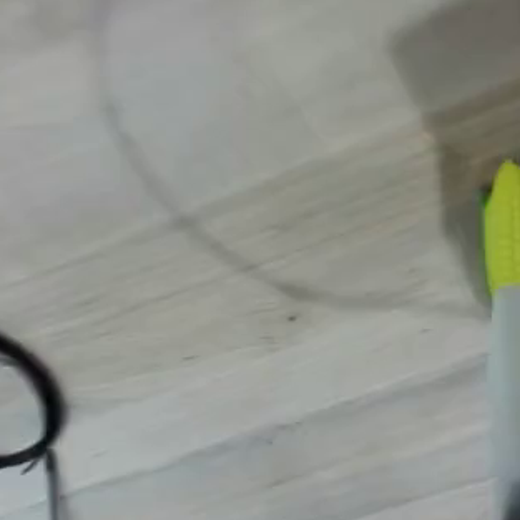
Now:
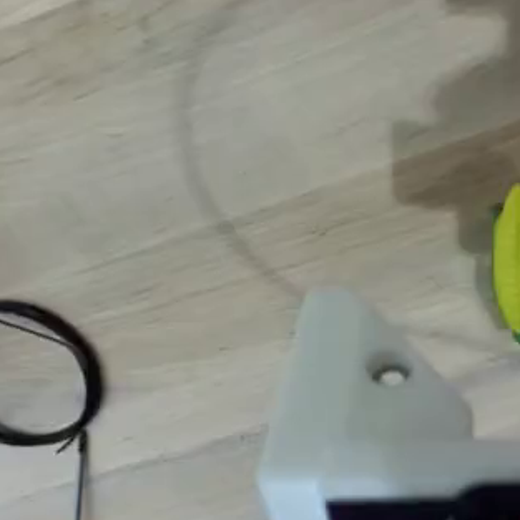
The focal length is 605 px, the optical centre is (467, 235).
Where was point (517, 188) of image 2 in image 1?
[507, 166]
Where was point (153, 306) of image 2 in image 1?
[106, 316]
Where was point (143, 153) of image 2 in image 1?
[69, 145]
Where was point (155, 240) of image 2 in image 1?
[97, 243]
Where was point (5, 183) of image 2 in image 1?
out of view
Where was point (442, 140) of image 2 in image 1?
[418, 111]
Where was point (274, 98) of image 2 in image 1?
[215, 72]
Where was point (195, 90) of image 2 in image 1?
[119, 67]
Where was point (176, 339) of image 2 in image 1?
[137, 350]
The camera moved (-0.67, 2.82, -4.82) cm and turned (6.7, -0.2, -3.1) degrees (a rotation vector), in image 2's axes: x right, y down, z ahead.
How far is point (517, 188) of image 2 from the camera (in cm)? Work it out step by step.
In image 1: (507, 166)
Lens distortion: small
Without the rotation = (507, 166) rotated by (-6.7, 0.2, 3.1) degrees = (511, 239)
Shift in y = 239 − 188 = 51 px
Pixels from centre = 239 − 235 = 4 px
Depth = (focal length × move down − pixels from centre × move ahead) / shift = (605 × 2.82 − 4 × (-4.82)) / 51 = (1706.1 − (-19.28)) / 51 = 1725.38 / 51 = 33.8 cm
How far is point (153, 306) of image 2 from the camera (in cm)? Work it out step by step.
In image 1: (106, 316)
Lens distortion: small
Without the rotation = (106, 316) rotated by (-6.7, 0.2, 3.1) degrees = (95, 369)
Shift in y = 369 − 306 = 63 px
Pixels from centre = 369 − 235 = 134 px
Depth = (focal length × move down − pixels from centre × move ahead) / shift = (605 × 2.82 − 134 × (-4.82)) / 63 = (1706.1 − (-645.88)) / 63 = 2351.98 / 63 = 37.3 cm
